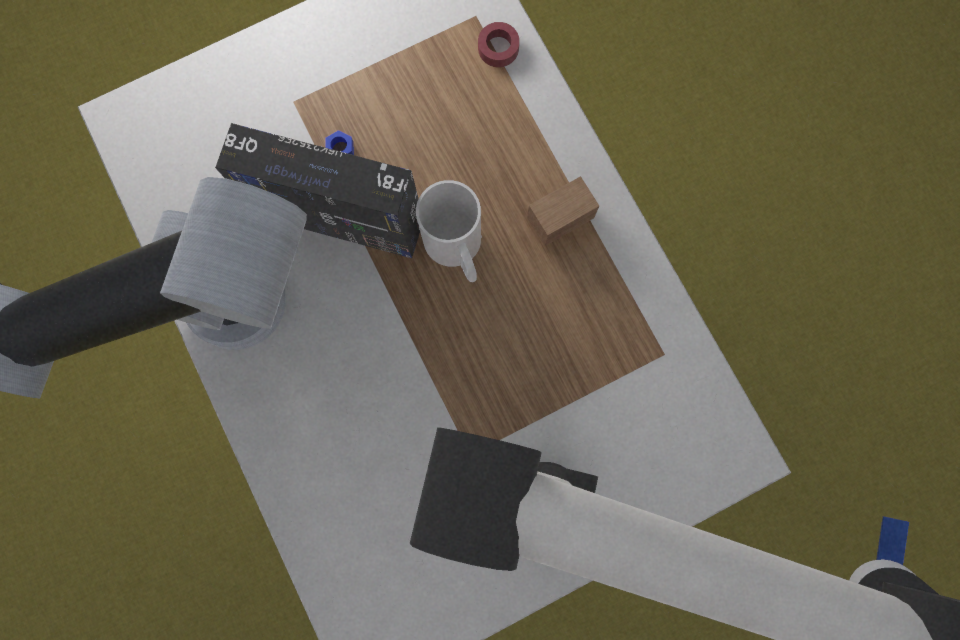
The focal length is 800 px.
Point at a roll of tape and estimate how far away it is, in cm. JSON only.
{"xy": [498, 32], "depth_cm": 102.6}
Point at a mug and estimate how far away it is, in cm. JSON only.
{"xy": [450, 221], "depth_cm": 98.9}
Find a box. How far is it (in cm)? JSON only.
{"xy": [328, 187], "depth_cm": 82.5}
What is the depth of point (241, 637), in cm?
162.2
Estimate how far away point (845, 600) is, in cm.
47.0
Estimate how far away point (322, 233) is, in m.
0.987
